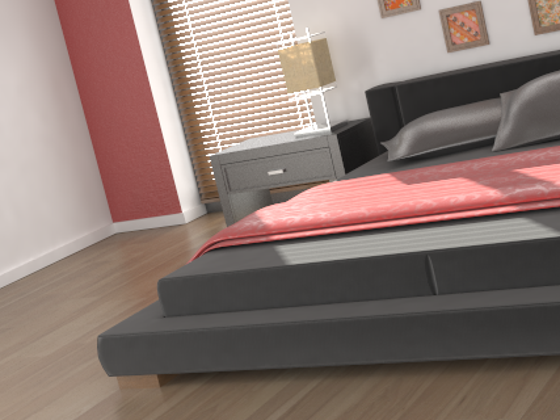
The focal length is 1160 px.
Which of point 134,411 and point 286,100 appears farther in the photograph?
point 286,100

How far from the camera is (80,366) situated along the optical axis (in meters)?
4.03

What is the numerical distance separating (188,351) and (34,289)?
236 centimetres

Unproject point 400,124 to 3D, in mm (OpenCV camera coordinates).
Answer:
(556, -397, 5430)

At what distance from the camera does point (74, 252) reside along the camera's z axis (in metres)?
6.38

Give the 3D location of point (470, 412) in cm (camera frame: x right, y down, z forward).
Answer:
(45, 49, 281)

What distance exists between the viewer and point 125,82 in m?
6.44

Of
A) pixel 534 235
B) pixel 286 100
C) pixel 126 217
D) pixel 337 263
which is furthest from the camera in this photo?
pixel 126 217

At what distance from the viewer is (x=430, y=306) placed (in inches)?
122

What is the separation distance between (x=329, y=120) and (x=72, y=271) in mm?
1506

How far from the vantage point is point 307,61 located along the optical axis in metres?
5.43

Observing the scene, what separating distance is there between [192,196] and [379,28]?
1.62m

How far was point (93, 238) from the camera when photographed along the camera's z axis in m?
6.55

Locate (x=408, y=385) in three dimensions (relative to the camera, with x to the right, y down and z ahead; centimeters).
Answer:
(34, 46, 310)

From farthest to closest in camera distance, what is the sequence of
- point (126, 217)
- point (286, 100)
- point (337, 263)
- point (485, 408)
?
point (126, 217) > point (286, 100) > point (337, 263) > point (485, 408)

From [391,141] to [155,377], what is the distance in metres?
1.85

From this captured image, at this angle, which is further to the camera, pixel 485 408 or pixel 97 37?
pixel 97 37

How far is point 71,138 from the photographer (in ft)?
21.4

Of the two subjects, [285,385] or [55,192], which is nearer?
[285,385]

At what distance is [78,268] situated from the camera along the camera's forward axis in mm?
5907

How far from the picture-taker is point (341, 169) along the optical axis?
5342 millimetres

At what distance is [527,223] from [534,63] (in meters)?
2.00

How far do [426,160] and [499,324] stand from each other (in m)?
1.79
